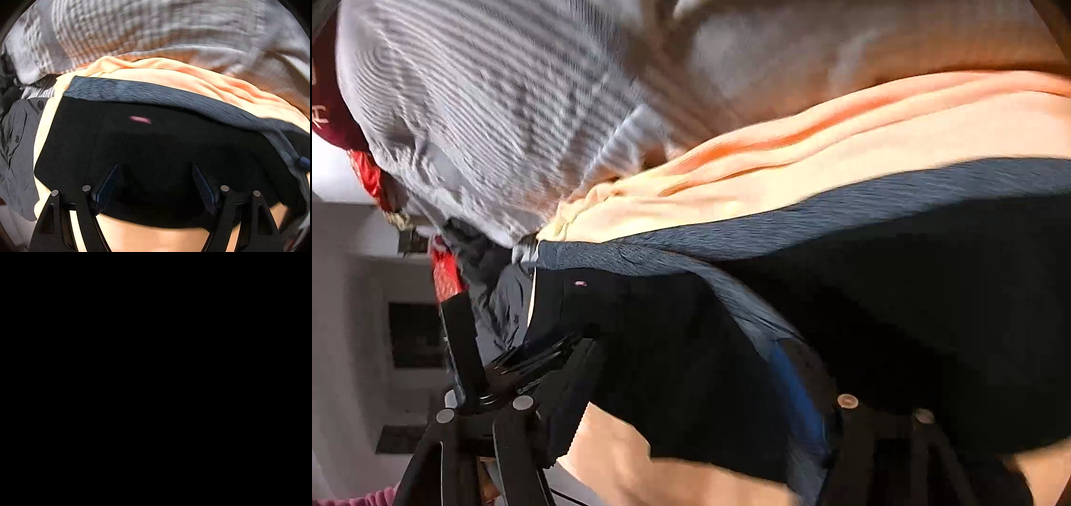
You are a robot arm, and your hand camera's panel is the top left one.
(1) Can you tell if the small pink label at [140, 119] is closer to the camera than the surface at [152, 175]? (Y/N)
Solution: N
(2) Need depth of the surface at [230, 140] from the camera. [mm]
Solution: 140 mm or so.
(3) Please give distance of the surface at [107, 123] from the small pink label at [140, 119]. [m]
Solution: I get 0.045 m.
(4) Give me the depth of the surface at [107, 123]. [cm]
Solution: 14.7 cm.
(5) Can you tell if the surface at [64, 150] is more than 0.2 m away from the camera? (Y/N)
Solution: N
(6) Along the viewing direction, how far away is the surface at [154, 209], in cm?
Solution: I'd say 11.0 cm.
